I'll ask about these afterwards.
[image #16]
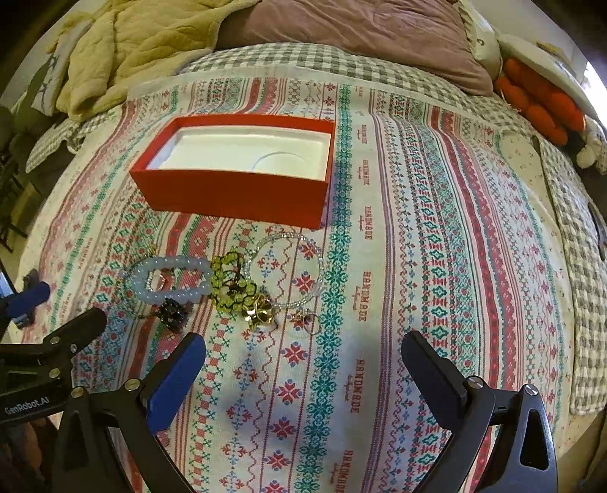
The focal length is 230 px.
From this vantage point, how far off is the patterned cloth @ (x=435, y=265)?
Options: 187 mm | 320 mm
187 mm
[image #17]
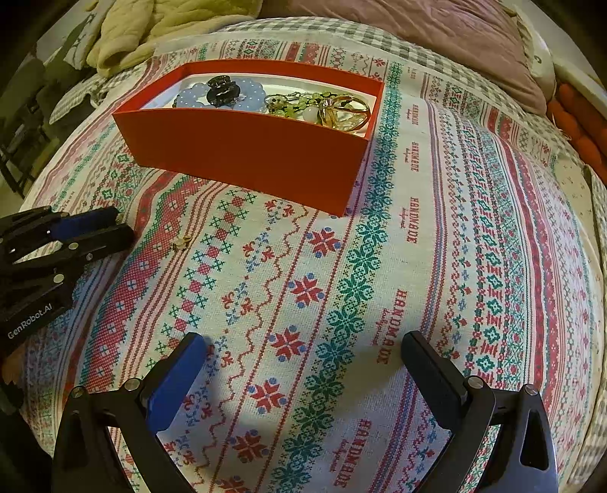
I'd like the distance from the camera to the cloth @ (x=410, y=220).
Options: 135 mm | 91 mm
135 mm
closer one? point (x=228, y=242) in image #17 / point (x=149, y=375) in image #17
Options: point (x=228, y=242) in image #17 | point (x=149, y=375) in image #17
point (x=149, y=375) in image #17
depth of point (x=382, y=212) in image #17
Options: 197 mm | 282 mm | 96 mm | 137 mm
137 mm
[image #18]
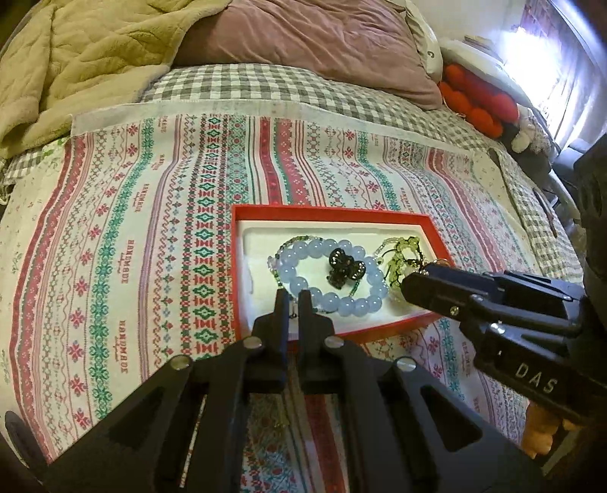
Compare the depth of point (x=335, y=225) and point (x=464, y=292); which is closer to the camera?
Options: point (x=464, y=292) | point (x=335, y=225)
point (x=464, y=292)
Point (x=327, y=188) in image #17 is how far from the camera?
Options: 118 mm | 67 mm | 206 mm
118 mm
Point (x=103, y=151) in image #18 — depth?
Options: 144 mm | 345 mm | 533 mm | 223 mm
223 mm
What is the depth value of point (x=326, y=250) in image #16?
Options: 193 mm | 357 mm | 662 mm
193 mm
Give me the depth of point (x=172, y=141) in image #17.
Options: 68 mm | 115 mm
115 mm
